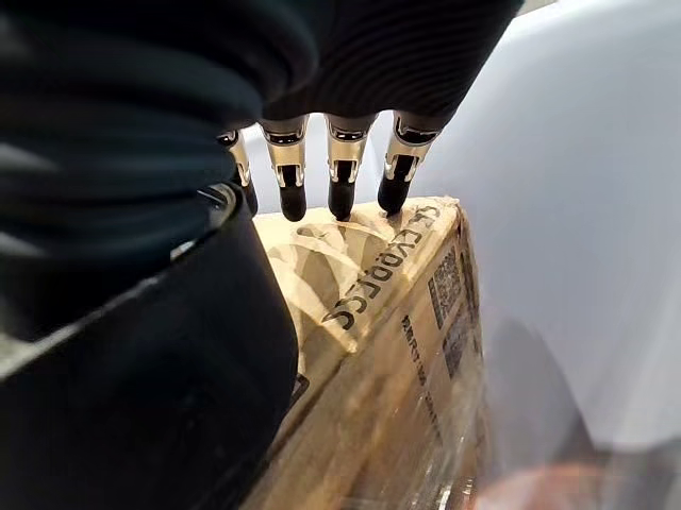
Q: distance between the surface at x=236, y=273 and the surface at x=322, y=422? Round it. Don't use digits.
five centimetres
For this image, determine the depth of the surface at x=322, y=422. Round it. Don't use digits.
eight centimetres
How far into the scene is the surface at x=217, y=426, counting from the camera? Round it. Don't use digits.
six centimetres
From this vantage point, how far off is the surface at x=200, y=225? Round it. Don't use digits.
six centimetres
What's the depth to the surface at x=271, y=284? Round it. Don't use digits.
seven centimetres
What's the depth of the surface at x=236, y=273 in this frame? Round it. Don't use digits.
six centimetres
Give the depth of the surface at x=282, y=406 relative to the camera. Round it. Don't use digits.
seven centimetres
